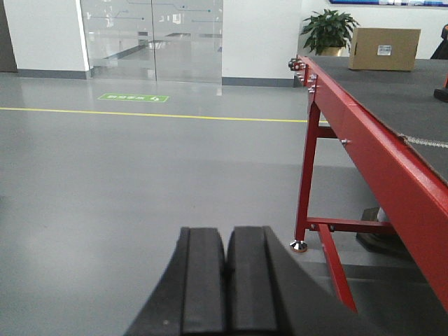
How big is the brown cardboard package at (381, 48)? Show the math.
Physical size: about 24.8 cm
Edges: (351, 48), (417, 49)
Size in the image = sqrt((417 - 351)^2 + (49 - 48)^2) = 66 px
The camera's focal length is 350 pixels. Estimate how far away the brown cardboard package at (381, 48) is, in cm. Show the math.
Depth = focal length * physical size / size in the image = 350 * 24.8 / 66 = 131.5 cm
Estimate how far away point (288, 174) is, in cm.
219.5
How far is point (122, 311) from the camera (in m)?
1.219
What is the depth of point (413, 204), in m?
0.508
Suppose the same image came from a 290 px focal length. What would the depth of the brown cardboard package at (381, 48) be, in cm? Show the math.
Depth = focal length * physical size / size in the image = 290 * 24.8 / 66 = 109.0 cm
